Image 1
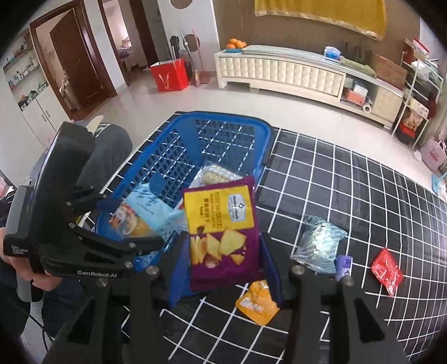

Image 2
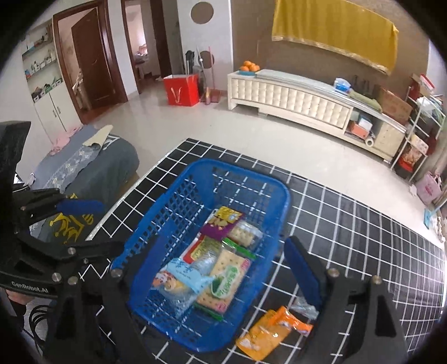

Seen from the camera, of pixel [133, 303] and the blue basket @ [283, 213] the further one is the blue basket @ [283, 213].
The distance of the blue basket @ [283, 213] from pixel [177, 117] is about 1604 mm.
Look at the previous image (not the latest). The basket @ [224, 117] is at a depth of 274 mm.
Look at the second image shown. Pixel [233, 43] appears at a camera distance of 1360 mm.
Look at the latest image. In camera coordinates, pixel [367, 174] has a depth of 971 mm.
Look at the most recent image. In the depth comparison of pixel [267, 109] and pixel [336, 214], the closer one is pixel [336, 214].
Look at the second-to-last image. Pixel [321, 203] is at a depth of 290 mm.
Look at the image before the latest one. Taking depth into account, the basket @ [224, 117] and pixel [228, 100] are 1252 mm apart.
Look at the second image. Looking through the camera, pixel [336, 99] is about 1010 mm away.
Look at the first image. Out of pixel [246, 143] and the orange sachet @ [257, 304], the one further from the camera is pixel [246, 143].
